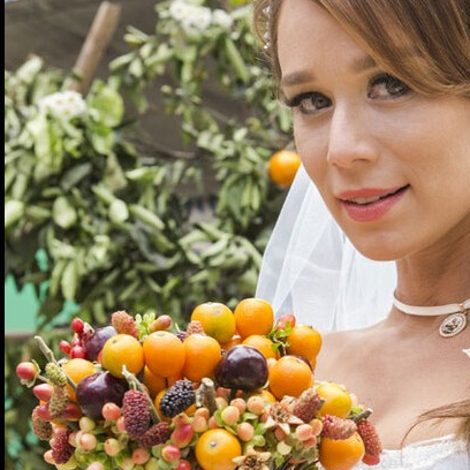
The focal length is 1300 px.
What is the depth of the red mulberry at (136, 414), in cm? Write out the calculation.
Endpoints: (136, 389), (138, 440)
True size ≈ 4.9 cm
Apparent size = √((138 - 136)² + (440 - 389)²) = 51 px
Distance = focal length × true size / apparent size = 1300 × 4.9 / 51 = 124.9 cm
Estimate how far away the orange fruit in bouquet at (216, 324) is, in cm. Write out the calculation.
Endpoints: (195, 307), (233, 335)
True size ≈ 5.0 cm
Apparent size = √((233 - 195)² + (335 - 307)²) = 47 px
Distance = focal length × true size / apparent size = 1300 × 5.0 / 47 = 138.3 cm
